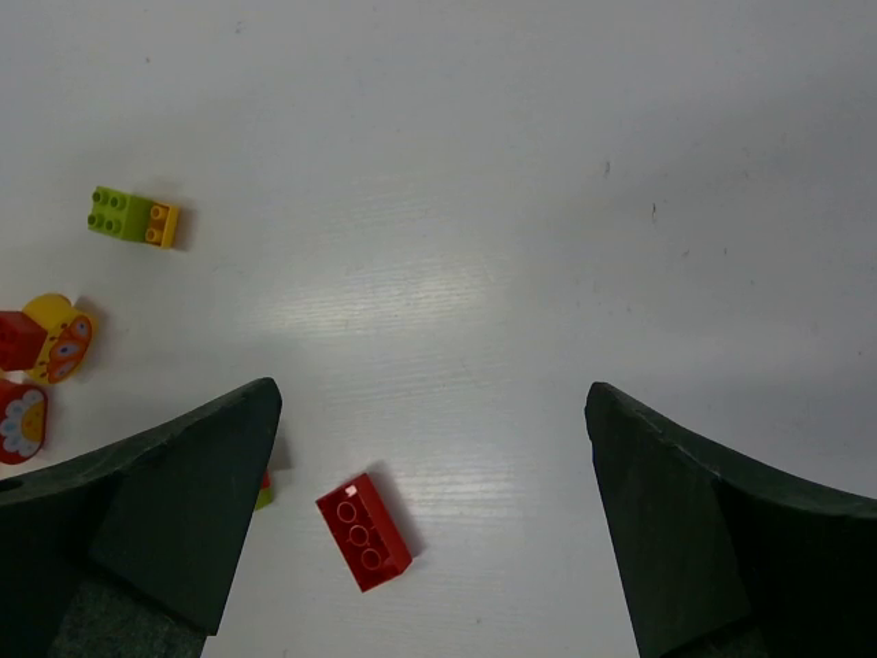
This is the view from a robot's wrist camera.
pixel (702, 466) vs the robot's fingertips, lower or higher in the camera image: lower
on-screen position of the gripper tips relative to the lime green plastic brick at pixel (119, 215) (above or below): below
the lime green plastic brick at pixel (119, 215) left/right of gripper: left
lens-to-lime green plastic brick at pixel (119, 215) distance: 36.2 cm
